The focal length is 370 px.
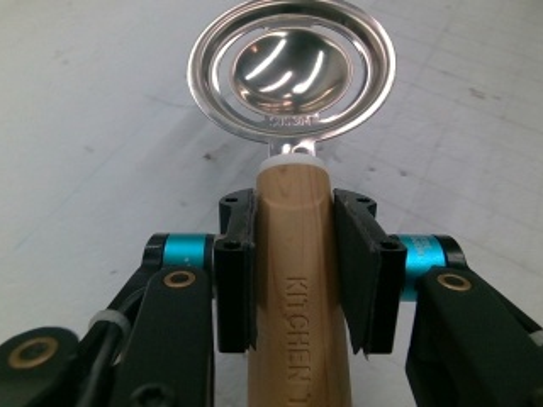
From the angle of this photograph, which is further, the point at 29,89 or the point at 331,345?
the point at 29,89

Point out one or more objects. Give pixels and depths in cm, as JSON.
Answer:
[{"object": "wooden handle", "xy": [296, 280], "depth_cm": 7.8}, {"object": "shiny bowl", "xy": [291, 78], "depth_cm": 12.0}]

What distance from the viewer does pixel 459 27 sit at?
23.1cm

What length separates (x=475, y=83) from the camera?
0.203m

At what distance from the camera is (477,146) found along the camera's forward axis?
17.9cm

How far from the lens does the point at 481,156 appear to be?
17.5 centimetres

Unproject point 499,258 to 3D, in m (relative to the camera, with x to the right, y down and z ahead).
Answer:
(0.090, 0.022, 0.148)

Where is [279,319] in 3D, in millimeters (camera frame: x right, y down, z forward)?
(1, 24, 75)

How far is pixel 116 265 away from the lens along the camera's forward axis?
14.0 cm

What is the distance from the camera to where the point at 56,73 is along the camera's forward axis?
19.7 centimetres

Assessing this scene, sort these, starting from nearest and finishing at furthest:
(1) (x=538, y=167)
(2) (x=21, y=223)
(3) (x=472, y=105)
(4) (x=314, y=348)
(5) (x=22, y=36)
(4) (x=314, y=348), (2) (x=21, y=223), (1) (x=538, y=167), (3) (x=472, y=105), (5) (x=22, y=36)

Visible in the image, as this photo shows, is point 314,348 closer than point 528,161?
Yes

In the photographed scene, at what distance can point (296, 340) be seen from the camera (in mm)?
73

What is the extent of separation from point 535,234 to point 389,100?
0.297 ft

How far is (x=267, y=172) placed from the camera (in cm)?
9.2

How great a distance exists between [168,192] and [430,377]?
12.3 centimetres

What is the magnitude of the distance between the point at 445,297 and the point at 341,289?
0.078ft
